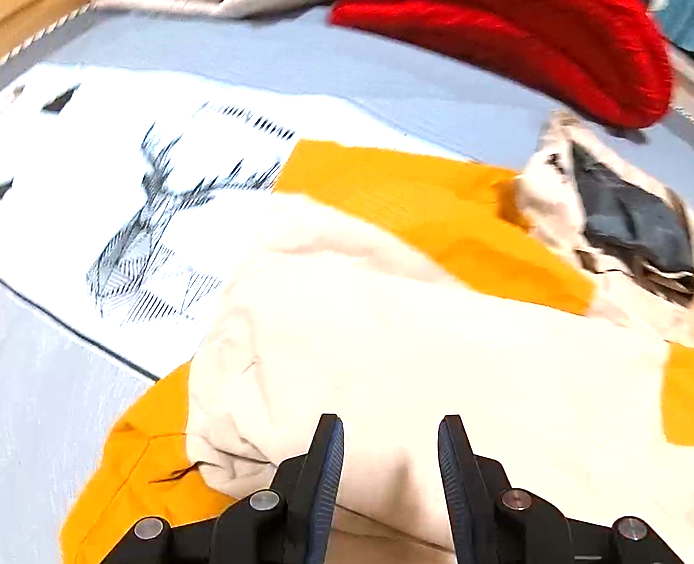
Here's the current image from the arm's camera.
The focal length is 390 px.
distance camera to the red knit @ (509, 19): 44.7 cm
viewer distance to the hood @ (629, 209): 30.0 cm
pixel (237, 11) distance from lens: 50.9 cm
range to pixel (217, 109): 37.0 cm
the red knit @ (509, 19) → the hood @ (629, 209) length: 35.5 cm
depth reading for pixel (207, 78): 41.1 cm
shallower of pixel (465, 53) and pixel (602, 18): pixel (602, 18)
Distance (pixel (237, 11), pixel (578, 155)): 55.1 cm
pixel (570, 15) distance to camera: 39.2 cm
